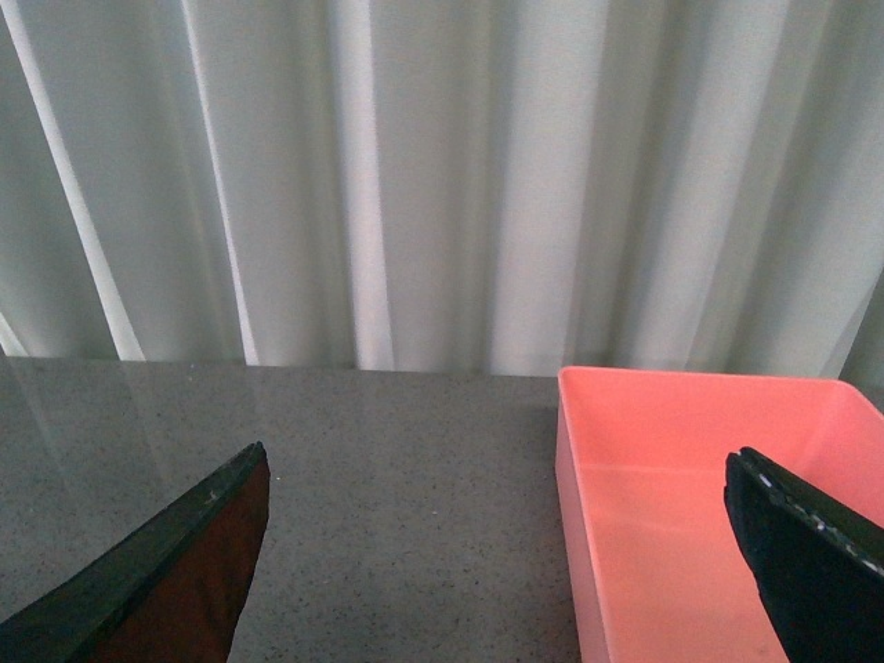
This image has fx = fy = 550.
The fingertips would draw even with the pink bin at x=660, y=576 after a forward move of 19.4 cm.
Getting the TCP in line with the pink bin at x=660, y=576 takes 15.8 cm right and 29.7 cm down.
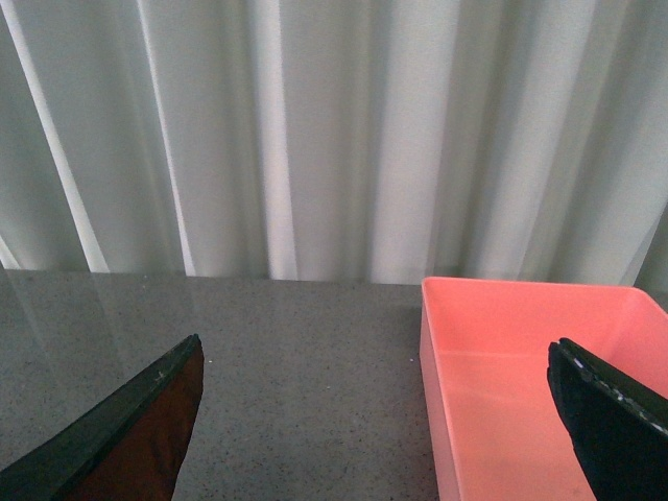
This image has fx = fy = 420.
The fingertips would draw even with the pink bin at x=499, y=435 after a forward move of 19.5 cm.
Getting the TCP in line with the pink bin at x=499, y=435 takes 15.8 cm right and 29.7 cm down.
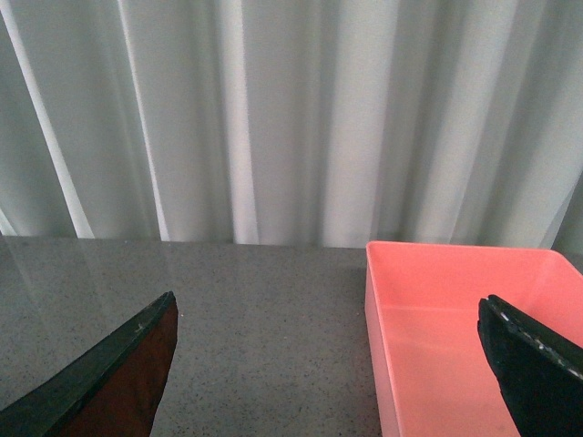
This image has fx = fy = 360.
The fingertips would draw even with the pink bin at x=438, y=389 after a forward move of 18.4 cm.
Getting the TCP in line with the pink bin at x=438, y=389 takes 15.8 cm right and 29.8 cm down.
